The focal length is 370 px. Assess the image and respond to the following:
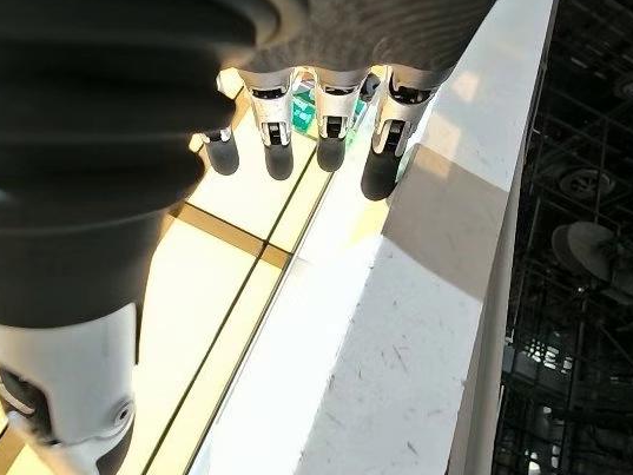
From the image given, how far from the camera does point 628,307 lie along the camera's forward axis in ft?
1.19

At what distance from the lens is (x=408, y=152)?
0.449ft

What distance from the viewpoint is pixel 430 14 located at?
79mm

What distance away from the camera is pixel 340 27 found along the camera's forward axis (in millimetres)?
80

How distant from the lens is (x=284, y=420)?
0.12 metres

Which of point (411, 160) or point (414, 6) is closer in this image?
point (414, 6)

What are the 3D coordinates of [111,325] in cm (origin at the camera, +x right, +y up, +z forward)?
(-3.7, -1.6, 6.4)

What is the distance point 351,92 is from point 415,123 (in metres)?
0.03

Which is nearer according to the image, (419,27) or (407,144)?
(419,27)

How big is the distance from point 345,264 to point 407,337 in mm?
42

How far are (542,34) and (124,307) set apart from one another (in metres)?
0.22

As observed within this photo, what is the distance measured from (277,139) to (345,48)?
0.07m

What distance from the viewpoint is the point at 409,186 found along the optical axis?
127 mm

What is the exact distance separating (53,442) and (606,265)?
1.480ft

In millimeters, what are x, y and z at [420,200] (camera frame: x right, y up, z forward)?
(34, 12, 126)

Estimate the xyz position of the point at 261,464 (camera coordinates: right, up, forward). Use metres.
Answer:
(-0.019, -0.080, 0.123)

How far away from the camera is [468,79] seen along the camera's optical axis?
163 millimetres

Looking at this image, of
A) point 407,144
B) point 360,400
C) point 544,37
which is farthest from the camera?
point 544,37

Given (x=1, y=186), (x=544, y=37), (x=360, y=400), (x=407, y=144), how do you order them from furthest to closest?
(x=544, y=37) → (x=407, y=144) → (x=360, y=400) → (x=1, y=186)

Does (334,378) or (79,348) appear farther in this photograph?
(334,378)

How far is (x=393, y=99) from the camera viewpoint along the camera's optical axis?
0.12 metres

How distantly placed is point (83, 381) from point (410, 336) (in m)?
0.08

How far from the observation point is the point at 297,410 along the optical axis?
0.11 metres
